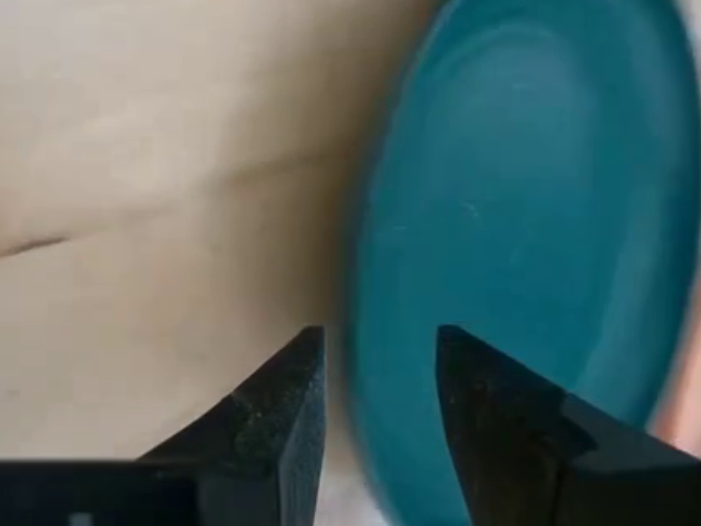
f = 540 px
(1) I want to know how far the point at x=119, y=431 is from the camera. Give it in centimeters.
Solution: The point at x=119, y=431 sits about 10.8 cm away.
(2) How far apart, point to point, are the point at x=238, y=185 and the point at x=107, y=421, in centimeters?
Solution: ~5.5 cm
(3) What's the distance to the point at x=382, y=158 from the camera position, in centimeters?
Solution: About 12.9 cm.
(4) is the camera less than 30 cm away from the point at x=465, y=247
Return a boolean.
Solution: true
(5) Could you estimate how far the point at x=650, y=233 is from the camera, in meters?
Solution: Estimated at 0.225 m.
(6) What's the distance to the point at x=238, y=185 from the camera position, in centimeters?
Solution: 11.5 cm or so.
